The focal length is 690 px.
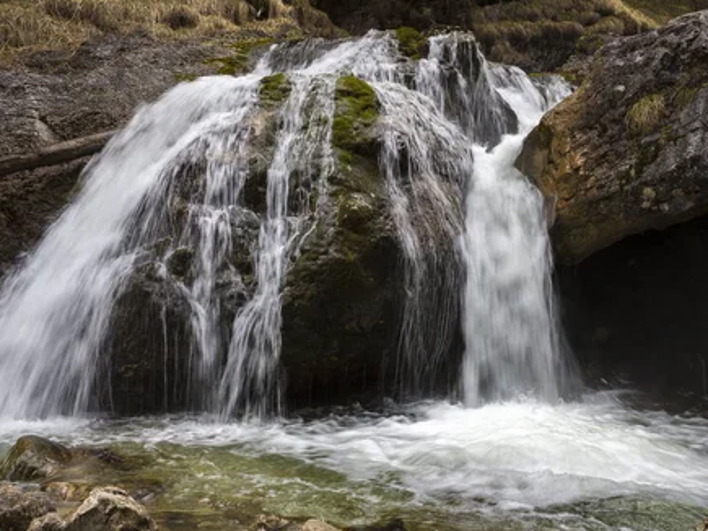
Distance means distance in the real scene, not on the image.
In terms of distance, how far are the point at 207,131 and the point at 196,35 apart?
700cm

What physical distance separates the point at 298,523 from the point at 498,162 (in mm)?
7334

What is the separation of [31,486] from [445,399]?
514cm

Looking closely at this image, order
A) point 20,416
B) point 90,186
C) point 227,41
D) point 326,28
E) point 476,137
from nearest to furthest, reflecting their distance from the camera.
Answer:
point 20,416, point 90,186, point 476,137, point 227,41, point 326,28

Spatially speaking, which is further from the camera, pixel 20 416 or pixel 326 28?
pixel 326 28

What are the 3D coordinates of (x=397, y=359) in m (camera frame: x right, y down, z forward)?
(0.54, 1.15, 8.52)

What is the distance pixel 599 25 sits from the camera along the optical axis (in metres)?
22.9

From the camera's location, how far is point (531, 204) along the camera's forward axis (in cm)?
972

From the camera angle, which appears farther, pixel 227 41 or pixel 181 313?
pixel 227 41

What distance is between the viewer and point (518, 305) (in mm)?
9326

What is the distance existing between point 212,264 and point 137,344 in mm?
1273

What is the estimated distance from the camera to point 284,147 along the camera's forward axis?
362 inches

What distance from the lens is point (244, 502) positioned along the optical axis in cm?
515

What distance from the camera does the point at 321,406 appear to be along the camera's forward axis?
8195 millimetres

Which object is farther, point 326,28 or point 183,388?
point 326,28

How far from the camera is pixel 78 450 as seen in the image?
621 centimetres

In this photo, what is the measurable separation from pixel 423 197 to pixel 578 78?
32.0 ft

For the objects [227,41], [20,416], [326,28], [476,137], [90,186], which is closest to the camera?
[20,416]

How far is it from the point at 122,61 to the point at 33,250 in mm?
4902

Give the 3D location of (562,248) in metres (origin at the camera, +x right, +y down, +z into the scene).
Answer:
(2.79, -0.23, 9.42)

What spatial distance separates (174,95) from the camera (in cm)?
1127

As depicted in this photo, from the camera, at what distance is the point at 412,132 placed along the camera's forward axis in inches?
378

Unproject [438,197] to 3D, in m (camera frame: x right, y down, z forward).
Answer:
(1.11, -0.89, 9.19)
